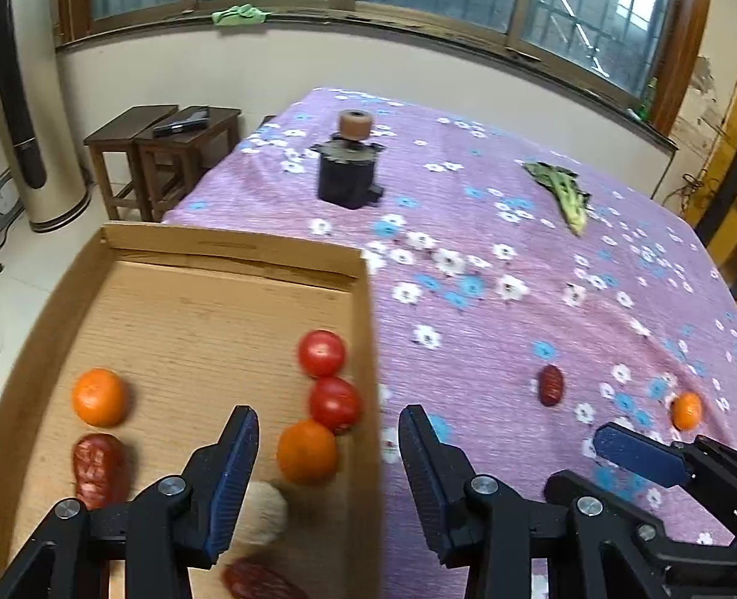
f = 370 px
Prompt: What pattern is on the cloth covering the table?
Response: White and blue flowers

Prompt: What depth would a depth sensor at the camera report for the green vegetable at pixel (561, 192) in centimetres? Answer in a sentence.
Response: It's 46.4 cm away.

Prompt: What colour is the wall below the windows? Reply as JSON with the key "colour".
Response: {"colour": "white"}

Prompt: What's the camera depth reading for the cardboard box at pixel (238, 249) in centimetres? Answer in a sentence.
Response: The cardboard box at pixel (238, 249) sits about 24.9 cm away.

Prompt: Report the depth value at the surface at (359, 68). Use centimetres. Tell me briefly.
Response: Approximately 112.5 cm.

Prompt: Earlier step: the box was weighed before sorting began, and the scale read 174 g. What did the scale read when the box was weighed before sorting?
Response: 174 g

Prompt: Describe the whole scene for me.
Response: A table with a purple floral cloth stands near some windows, with an open cardboard box holding small round and oval items in front. A leafy green vegetable, a black object with a brown top, a dark red oval item and a small orange item lie on the cloth. Black gripper fingers reach in from the bottom edge, and wooden stools stand on the floor to the left.

